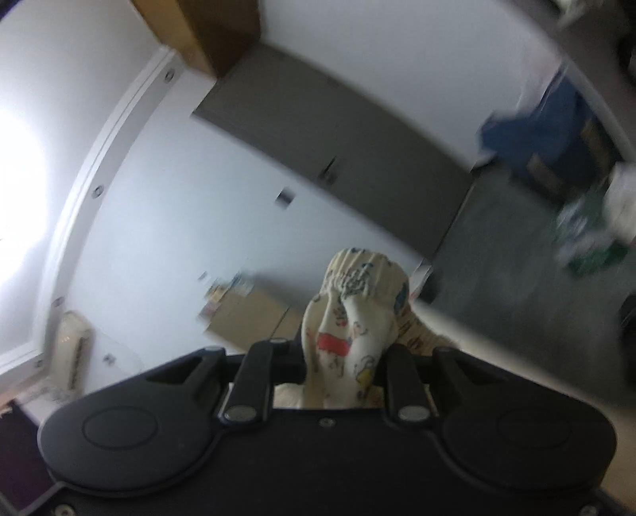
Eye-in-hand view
Depth reading at point <230, 226>? A rough figure will do. The z-distance from the camera to point <230, 226> is 7 feet.
Depth reading at point <434, 252>? A rough figure will do. The z-distance from the camera to point <434, 252> is 7 feet.
Depth reading at point <289, 233>? A rough figure will do. The z-distance from the camera to point <289, 233> is 7 feet.
Depth reading at point <88, 139>? A rough figure will do. The z-distance from the camera to point <88, 139> is 5 feet.
Depth reading at point <237, 102>? A rough figure will do. The z-distance from the camera to point <237, 102> is 7 feet.
